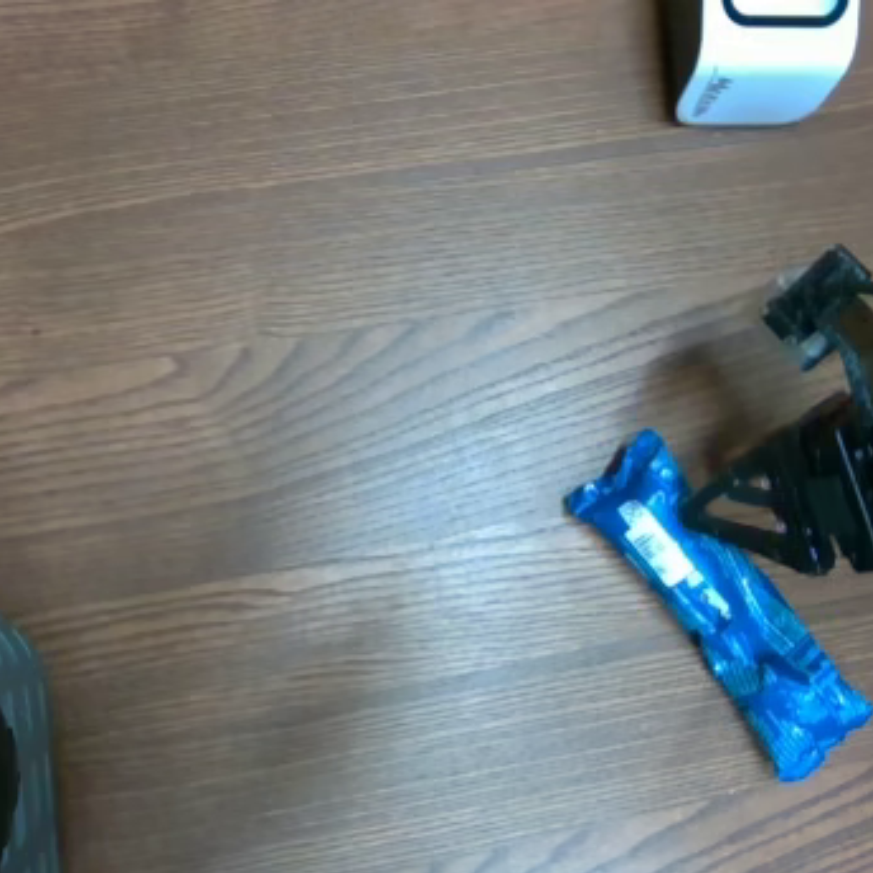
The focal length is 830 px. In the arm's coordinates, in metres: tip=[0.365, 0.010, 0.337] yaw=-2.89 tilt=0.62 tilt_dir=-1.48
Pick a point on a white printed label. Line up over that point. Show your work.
White printed label: at (650, 541)
Going straight down, the gripper lands at: (356, 622)
Offset right in the image ≈ 0.152 m
Offset up in the image ≈ 0.044 m
Image right, in the arm's axes = (cos(yaw), sin(yaw)) = (cos(-2.89), sin(-2.89)) = (-0.969, -0.249)
Image up, in the arm's axes = (-sin(yaw), cos(yaw)) = (0.249, -0.969)
Move = offset right × image right + offset up × image up = 0.152 × (-0.969, -0.249) + 0.044 × (0.249, -0.969) = (-0.136, -0.080) m
Target = tip + move = (0.365, 0.010) + (-0.136, -0.080) = (0.229, -0.070) m
Length of the move = √((-0.136)² + (-0.080)²) = 0.158 m
Already lined up (within 0.02 m)? 0.158 ≥ 0.02, so no
